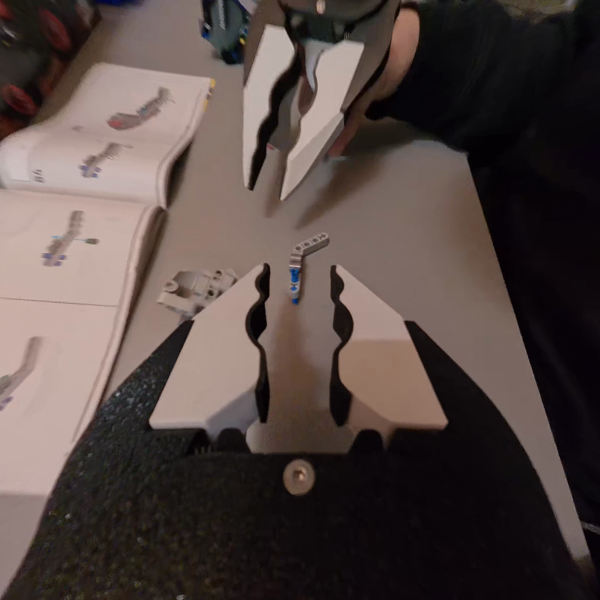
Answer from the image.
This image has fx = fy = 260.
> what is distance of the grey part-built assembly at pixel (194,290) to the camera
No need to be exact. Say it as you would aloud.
Eighteen centimetres.
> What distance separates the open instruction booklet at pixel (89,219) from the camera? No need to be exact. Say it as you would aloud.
Nineteen centimetres.
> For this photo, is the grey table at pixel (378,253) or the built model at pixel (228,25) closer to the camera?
The grey table.
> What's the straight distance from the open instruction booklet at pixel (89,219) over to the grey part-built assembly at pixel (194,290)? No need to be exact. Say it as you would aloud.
Ten centimetres.
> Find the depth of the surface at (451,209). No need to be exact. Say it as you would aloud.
Twenty-five centimetres.
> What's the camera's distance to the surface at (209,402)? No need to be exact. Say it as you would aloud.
Seven centimetres.
